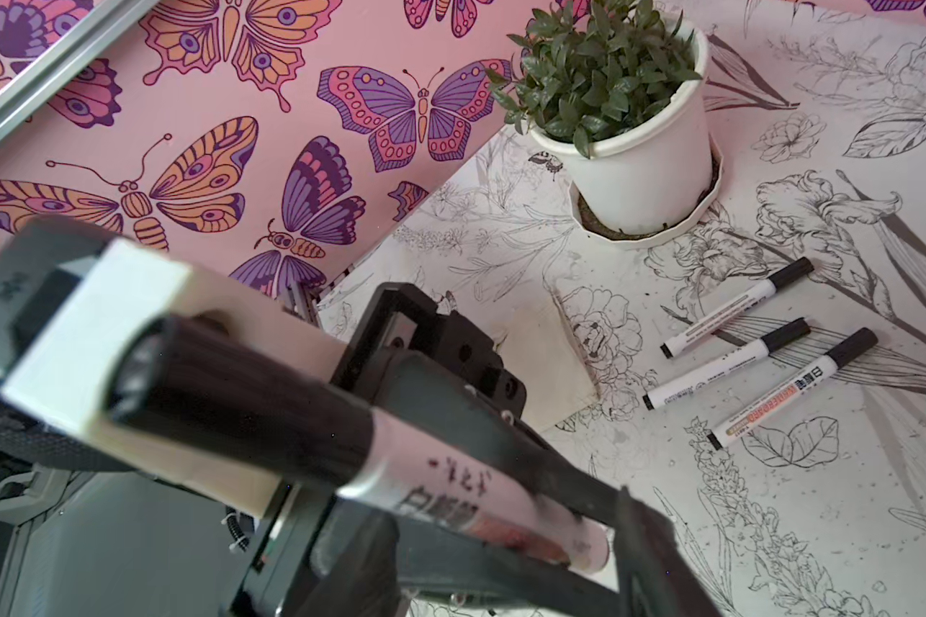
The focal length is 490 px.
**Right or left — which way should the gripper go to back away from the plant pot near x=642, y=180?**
Left.

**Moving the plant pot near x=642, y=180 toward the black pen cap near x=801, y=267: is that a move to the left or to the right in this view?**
Right.

